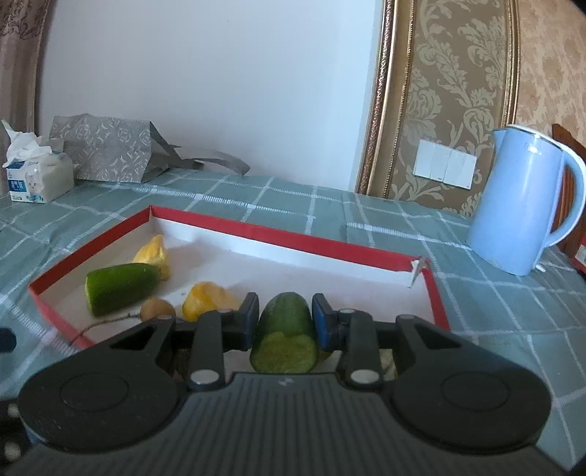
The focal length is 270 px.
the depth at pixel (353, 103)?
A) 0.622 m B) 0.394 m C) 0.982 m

A)

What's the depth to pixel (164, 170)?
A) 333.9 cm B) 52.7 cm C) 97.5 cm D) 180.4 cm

B)

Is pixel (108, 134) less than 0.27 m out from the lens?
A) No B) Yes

A)

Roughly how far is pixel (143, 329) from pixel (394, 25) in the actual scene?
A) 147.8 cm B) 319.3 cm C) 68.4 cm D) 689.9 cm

C)

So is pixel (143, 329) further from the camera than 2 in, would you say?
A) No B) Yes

B)

